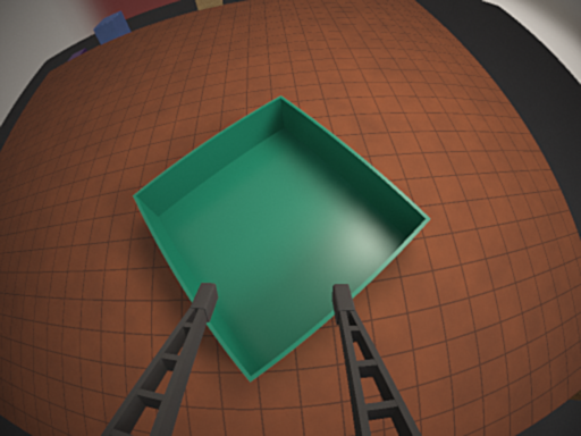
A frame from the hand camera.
depth of the bin at (x=275, y=228) (cm): 33
the spot at (x=291, y=95)–the spot at (x=117, y=14) distance (cm): 170
deeper object, the spot at (x=372, y=397) vs the spot at (x=392, y=302): spot at (x=392, y=302)
